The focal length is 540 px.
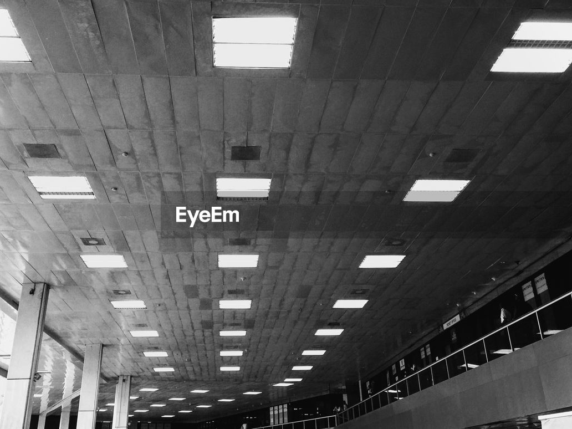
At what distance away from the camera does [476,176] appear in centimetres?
1277

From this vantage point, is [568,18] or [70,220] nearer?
[568,18]

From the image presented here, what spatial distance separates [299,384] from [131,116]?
35177 millimetres

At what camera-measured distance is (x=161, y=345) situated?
2731 cm

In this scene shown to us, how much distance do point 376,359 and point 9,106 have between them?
1109 inches

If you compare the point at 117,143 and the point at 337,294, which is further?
the point at 337,294

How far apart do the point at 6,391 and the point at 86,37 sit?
1392cm

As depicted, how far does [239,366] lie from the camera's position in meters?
33.9

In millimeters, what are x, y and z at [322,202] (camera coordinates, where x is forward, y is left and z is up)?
(13384, -894, 294)

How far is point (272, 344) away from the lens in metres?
28.2

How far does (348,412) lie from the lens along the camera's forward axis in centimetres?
3560

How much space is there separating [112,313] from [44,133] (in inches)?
514

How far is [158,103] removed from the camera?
9605 millimetres

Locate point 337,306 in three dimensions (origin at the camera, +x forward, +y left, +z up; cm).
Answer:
(2196, -207, -372)

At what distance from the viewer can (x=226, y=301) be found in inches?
822

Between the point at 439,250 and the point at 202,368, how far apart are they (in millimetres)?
21408

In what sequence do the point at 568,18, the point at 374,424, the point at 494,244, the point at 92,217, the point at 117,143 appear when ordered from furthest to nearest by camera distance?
the point at 374,424 > the point at 494,244 > the point at 92,217 > the point at 117,143 > the point at 568,18

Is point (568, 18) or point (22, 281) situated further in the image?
point (22, 281)

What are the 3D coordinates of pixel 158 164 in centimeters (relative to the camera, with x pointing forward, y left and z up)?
(1146, 273, 107)

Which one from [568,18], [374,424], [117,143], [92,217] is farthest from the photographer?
[374,424]

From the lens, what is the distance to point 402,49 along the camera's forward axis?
8.72 metres

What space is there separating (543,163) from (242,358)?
22.9 metres

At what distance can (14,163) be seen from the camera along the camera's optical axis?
1117 centimetres
